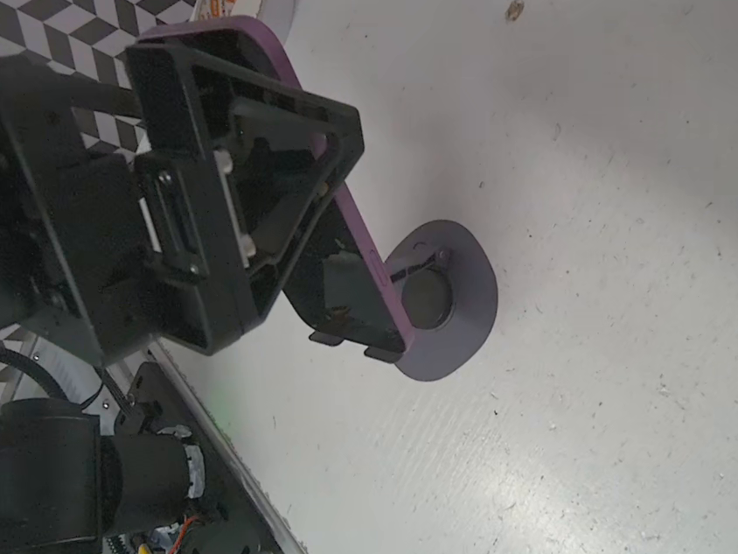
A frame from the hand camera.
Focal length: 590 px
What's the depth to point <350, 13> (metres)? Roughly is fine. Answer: 0.41 metres
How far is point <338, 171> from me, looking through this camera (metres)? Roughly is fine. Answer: 0.21 metres
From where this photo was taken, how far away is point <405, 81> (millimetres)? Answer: 370 millimetres
